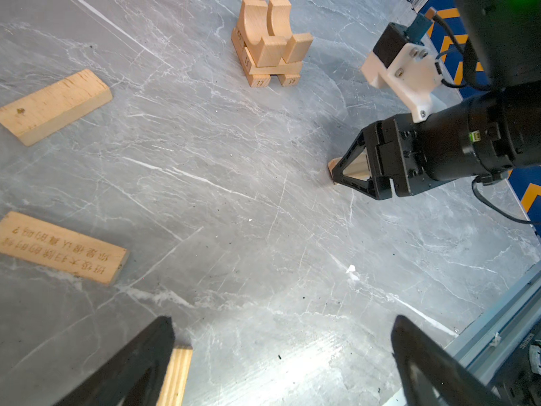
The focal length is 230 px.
### In this photo, does the point at (157, 119) lie less than 400 mm from the point the shot was taken from?
yes

### Could you work out the distance between the point at (181, 263) and the point at (364, 322)? Measure in mm. Use a full sentence.
In the real scene, the point at (181, 263) and the point at (364, 322) are separated by 197 mm, point to point.

### If I'm looking through this camera, how far away is the point at (183, 153)? Measure in mm. Use a full sentence.
The range from the camera to the point at (183, 153) is 232 mm.

### Would the point at (276, 366) be farther from the viewpoint than the point at (28, 291)?
yes

### Now find how far the point at (28, 291) is from the point at (276, 366). Measure in mm. Use a full sentence.
Taking depth into account, the point at (276, 366) and the point at (28, 291) are 190 mm apart.

### How far off is the point at (59, 272) from the point at (157, 119)? Measure in mm. Use a full sentence.
distance from the point at (157, 119) to the point at (59, 272) is roughly 144 mm

### What depth does the camera see the point at (59, 272) at? Measure in mm. Use a full sentence.
The distance between the camera and the point at (59, 272) comes out to 175 mm.

### What depth does the camera see the point at (364, 322) at? Measure in mm. Use a full sentence.
Measured from the camera, the point at (364, 322) is 243 mm away.

